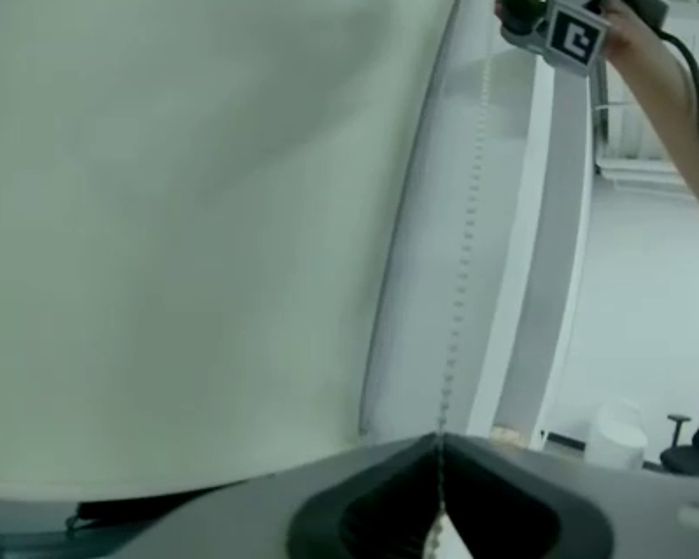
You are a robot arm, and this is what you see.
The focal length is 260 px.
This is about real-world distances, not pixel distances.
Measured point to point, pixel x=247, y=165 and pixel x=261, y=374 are 17.0 centimeters apart.
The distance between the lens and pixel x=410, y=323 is 28.4 centimeters.
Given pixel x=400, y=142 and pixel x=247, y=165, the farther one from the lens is pixel x=400, y=142.
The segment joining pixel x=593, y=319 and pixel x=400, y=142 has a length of 233.3 centimeters.
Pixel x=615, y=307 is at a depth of 143.0 centimeters.
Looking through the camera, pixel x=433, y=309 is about 26.6 centimeters away.
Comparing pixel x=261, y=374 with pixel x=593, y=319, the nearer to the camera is pixel x=261, y=374.
